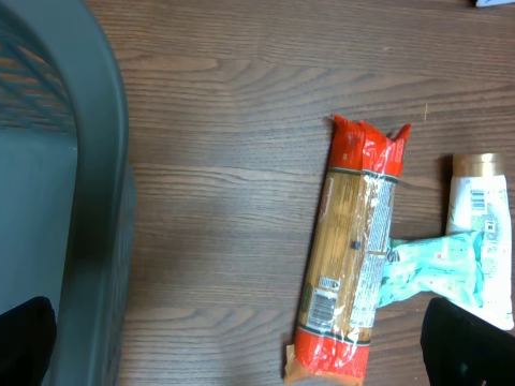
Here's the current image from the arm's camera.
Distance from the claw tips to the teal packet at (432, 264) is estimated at 372 millimetres.
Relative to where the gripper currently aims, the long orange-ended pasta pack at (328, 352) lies 104 millimetres to the right and 247 millimetres down.
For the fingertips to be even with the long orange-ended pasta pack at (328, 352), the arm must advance 192 millimetres.
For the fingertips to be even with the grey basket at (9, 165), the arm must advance 266 millimetres.
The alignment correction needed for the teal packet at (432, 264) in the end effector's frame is 224 millimetres to the right and 169 millimetres down.
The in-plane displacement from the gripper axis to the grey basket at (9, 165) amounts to 234 millimetres to the left and 60 millimetres down.
